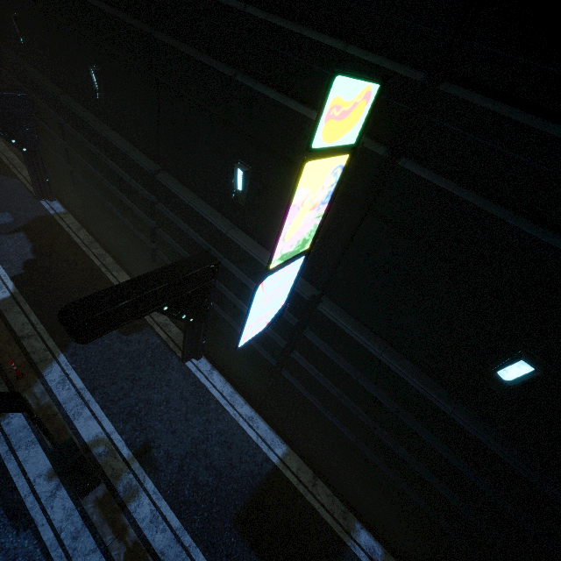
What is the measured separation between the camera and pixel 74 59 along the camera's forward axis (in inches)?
341

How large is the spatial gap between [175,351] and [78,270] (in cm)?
582

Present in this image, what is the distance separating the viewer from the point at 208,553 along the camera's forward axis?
23.3ft

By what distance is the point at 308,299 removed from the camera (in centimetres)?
616

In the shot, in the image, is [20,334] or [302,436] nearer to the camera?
[302,436]

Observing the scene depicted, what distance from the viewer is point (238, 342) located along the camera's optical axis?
5.44m

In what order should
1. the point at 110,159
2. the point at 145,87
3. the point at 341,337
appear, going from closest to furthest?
the point at 341,337, the point at 145,87, the point at 110,159

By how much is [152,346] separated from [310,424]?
21.0 ft

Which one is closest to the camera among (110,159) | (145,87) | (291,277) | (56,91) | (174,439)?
(291,277)

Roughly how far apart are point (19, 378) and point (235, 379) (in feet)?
21.7

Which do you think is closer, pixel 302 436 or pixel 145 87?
pixel 145 87

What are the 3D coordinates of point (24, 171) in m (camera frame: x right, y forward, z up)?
(-14.45, 15.86, 6.17)

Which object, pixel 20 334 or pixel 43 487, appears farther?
pixel 20 334

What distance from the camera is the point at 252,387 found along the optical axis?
9.71 m

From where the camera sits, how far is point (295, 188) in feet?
11.3

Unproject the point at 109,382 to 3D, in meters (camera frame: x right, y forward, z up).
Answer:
(-5.67, 9.27, -3.38)

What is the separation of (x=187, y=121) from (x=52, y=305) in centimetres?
892

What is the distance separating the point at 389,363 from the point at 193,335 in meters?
6.58

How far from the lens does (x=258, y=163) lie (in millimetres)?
5809

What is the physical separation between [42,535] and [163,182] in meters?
9.09

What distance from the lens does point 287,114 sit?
15.6 ft

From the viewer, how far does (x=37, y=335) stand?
9703 mm

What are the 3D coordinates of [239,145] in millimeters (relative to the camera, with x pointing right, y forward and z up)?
(-861, 5922, 2859)
